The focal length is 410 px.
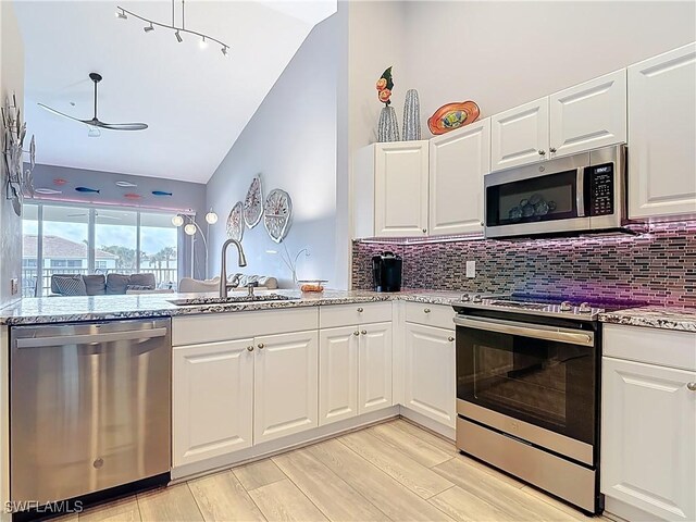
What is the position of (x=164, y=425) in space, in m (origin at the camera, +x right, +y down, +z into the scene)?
(-0.86, 0.78, 1.93)

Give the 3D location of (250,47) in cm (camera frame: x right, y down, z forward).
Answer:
(-128, -280, 538)

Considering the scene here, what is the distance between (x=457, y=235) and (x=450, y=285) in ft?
1.75

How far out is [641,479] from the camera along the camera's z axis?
5.32 feet

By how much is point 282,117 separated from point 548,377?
5.31m

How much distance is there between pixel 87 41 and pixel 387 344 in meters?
5.09

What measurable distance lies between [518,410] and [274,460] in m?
1.31

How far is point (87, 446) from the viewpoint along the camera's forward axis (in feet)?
5.77

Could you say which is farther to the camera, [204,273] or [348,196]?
[204,273]

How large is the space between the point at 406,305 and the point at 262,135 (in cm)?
491

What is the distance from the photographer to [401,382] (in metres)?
2.75

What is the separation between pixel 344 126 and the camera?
10.6ft

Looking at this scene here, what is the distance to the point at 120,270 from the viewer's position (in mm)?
8297

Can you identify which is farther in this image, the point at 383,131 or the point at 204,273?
the point at 204,273

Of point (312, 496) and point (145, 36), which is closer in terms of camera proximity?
point (312, 496)

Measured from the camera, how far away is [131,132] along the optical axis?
22.2ft

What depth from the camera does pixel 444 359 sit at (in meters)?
2.46

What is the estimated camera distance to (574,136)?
2098mm

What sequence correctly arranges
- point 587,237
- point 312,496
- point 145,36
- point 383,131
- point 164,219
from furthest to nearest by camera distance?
point 164,219
point 145,36
point 383,131
point 587,237
point 312,496

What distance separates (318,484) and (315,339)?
75 cm

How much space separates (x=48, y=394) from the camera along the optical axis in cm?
167

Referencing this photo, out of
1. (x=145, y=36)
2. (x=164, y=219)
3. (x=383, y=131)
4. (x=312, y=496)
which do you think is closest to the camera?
(x=312, y=496)

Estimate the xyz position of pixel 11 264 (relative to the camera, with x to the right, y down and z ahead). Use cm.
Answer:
(-176, 2, 214)
